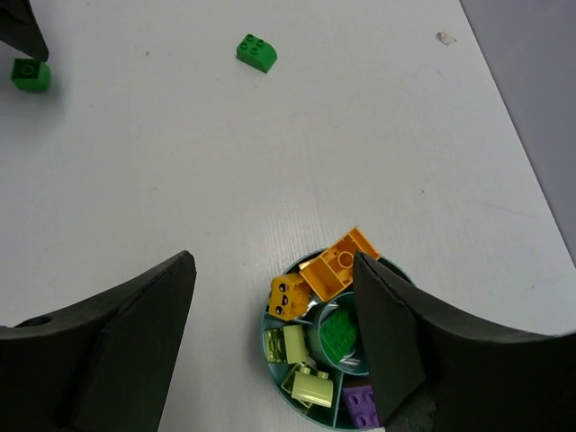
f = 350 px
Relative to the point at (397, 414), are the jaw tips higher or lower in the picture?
Higher.
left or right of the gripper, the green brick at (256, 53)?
Left.
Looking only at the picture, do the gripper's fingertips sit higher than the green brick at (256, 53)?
No.
